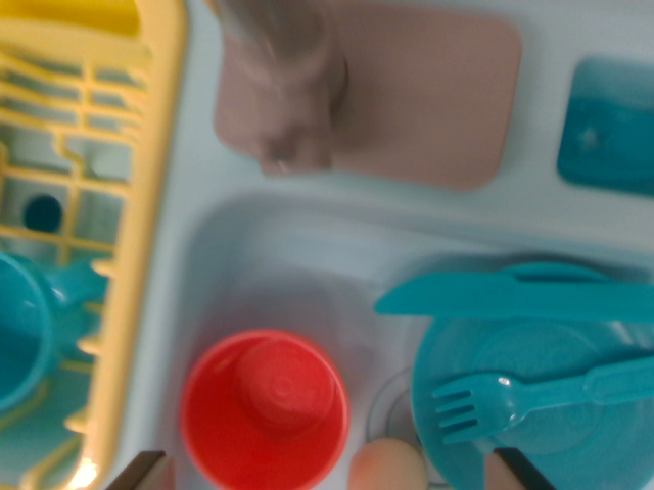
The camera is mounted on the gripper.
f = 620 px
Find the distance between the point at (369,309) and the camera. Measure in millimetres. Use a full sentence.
The point at (369,309) appears at a camera distance of 255 mm.
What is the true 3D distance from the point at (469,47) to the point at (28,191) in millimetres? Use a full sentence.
The point at (469,47) and the point at (28,191) are 190 mm apart.
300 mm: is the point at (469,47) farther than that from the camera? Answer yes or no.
no
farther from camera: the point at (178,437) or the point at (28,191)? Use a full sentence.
As for the point at (178,437) and the point at (28,191), the farther away is the point at (28,191).
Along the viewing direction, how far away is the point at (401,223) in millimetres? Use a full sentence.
The point at (401,223) lies at roughly 222 mm from the camera.
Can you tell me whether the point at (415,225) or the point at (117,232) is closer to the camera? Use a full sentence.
From the camera's viewpoint, the closer of the point at (415,225) and the point at (117,232) is the point at (415,225).
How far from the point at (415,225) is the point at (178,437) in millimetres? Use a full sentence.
From the point at (178,437) to the point at (415,225) it is 112 mm.
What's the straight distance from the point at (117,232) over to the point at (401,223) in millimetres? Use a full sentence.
The point at (117,232) and the point at (401,223) are 120 mm apart.
